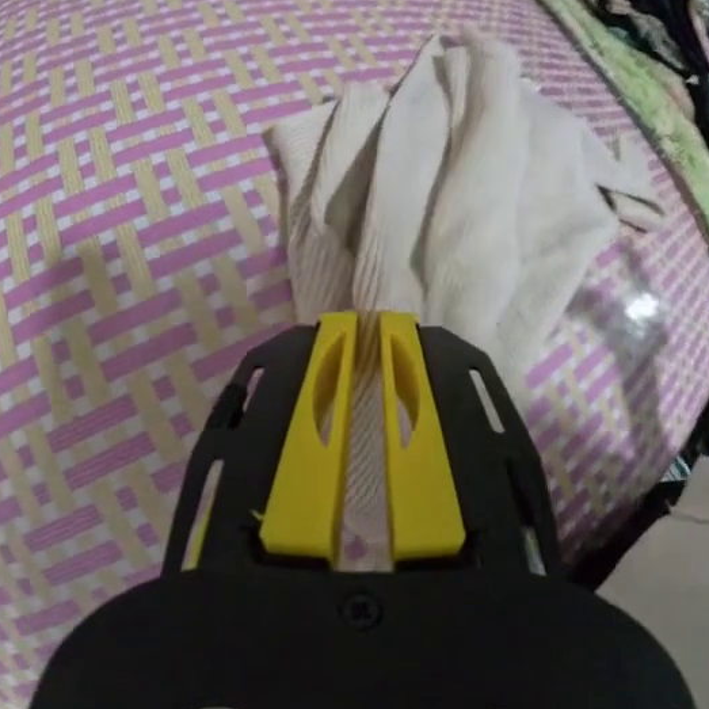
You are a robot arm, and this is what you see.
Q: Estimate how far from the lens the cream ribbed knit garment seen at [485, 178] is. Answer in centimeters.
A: Around 17.5 centimeters.
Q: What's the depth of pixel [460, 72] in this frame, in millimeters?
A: Around 185 millimeters.
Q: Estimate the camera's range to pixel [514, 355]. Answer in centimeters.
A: Around 18.6 centimeters.
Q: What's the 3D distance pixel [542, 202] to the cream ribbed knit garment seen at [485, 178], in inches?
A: Around 2.2 inches.
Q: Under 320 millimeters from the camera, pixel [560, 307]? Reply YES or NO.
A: YES.
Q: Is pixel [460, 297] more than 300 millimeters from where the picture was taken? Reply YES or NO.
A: NO.
